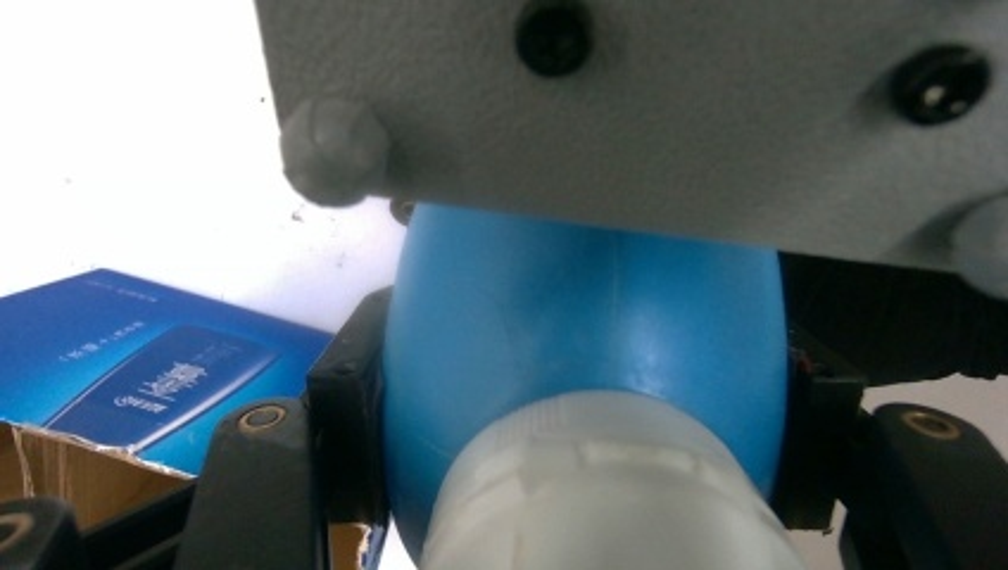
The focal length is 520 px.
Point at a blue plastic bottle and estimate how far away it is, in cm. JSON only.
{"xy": [547, 309], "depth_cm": 6.5}
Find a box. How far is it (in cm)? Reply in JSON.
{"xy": [134, 359], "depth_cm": 27.4}
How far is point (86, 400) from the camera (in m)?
0.237
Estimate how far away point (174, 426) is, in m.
0.238
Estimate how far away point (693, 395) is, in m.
0.066
